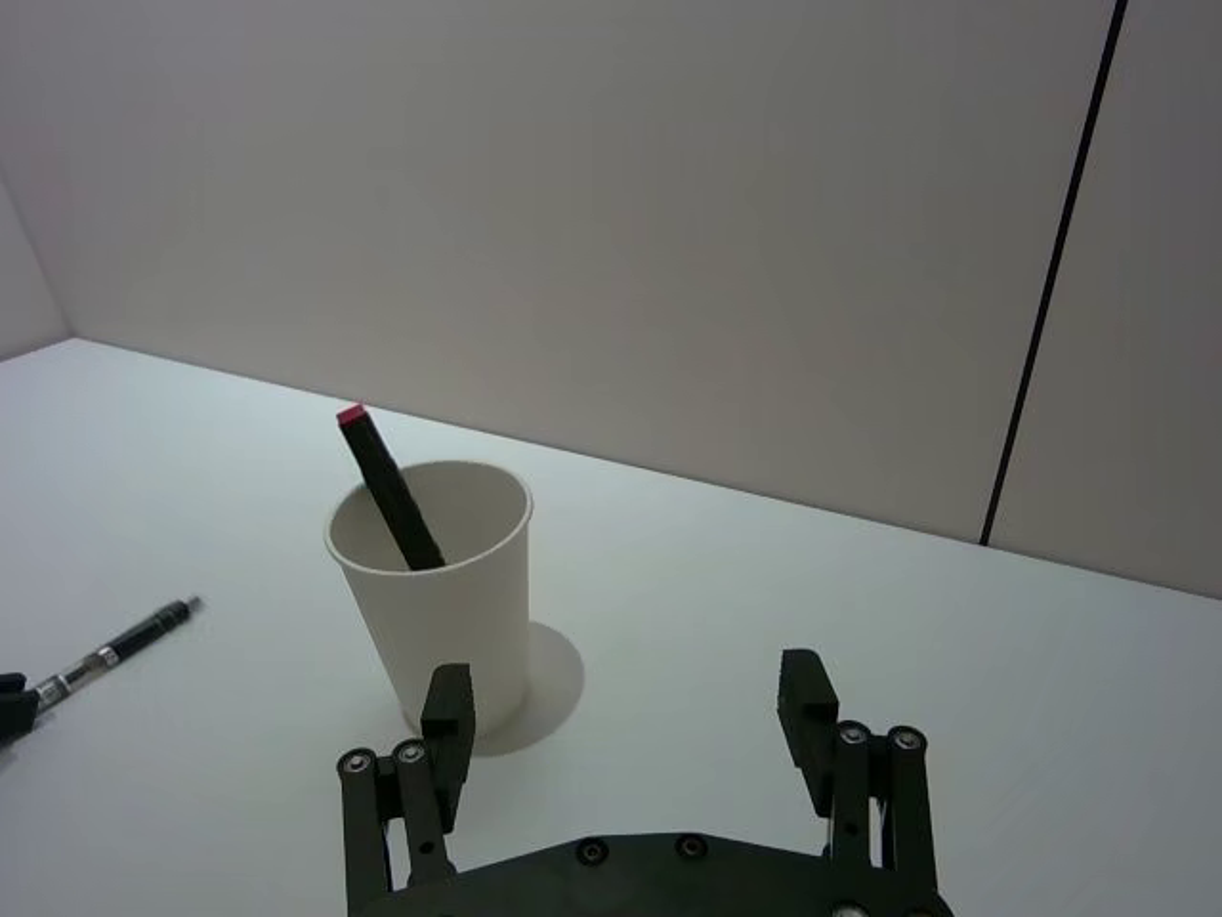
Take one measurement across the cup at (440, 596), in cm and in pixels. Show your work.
Real size ≈ 7.6 cm
Edges: (354, 595), (528, 599)
Size in pixels = √((528 − 354)² + (599 − 595)²) = 174 px
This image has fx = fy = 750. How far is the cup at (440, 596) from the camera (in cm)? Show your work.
Distance = focal length × real size / size in pixels = 750 × 7.6 / 174 = 32.8 cm
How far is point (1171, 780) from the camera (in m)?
0.335
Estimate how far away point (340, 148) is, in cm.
54.4
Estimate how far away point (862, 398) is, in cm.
46.3
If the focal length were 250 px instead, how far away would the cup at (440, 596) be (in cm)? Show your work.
Distance = focal length × real size / size in pixels = 250 × 7.6 / 174 = 10.9 cm
